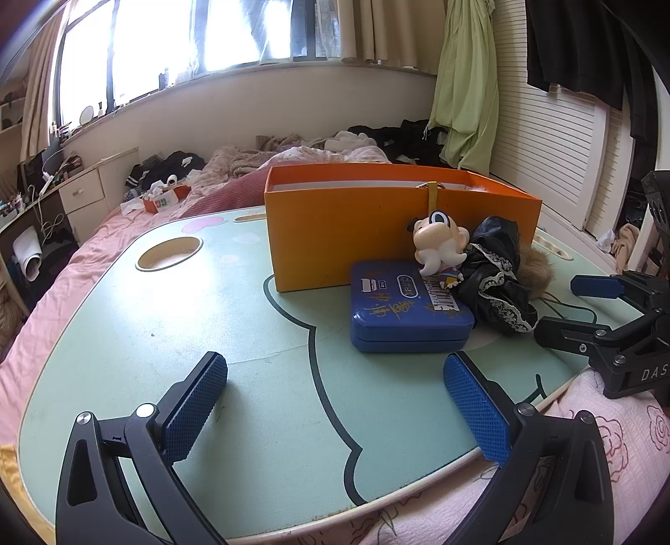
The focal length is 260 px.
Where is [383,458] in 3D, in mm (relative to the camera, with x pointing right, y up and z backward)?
(19, -66, -79)

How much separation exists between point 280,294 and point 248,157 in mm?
1024

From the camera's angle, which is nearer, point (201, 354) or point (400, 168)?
point (201, 354)

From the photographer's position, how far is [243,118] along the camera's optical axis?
3.639 ft

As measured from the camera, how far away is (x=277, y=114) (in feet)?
3.707

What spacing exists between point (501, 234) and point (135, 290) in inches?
10.72

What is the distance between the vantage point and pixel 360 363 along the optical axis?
0.392 feet

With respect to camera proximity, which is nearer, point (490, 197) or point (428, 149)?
point (490, 197)

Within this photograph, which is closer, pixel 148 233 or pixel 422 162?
pixel 148 233

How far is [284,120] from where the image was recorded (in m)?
1.154

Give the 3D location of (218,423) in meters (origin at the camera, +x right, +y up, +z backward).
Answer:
(-0.048, -0.060, -0.089)

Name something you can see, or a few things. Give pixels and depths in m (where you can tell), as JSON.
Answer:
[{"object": "white-bearded figurine", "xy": [440, 247], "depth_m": 0.125}, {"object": "blue tin", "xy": [408, 310], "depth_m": 0.120}, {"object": "black lace-trimmed cloth", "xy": [498, 277]}, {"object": "orange box", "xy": [356, 235], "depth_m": 0.156}, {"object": "mint-green lap table", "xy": [168, 336], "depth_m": 0.131}, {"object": "brown furry pouch", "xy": [538, 268], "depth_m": 0.146}]

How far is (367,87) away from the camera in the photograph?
1.085m

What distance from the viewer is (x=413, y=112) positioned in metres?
1.179

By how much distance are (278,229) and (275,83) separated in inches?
53.80

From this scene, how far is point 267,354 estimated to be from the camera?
0.124 metres

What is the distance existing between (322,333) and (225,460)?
0.083 metres

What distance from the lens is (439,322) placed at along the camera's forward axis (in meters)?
0.114
